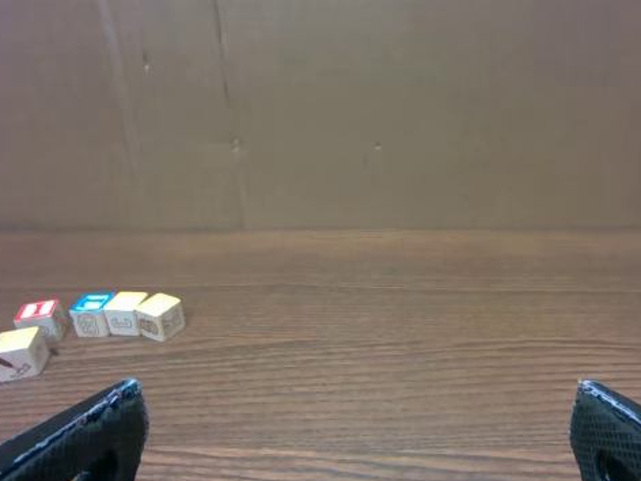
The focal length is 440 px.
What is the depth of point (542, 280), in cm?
49.7
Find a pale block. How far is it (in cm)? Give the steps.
Location: (16, 351)
Endpoints: (13, 330), (24, 376)
Apparent span = √((24 − 13)² + (376 − 330)²) = 47 px
Physical span ≈ 4.0 cm
Depth = focal length × physical span / apparent span = 440 × 4.0 / 47 = 37.4 cm
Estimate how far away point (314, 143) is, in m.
0.58
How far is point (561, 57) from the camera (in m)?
0.53
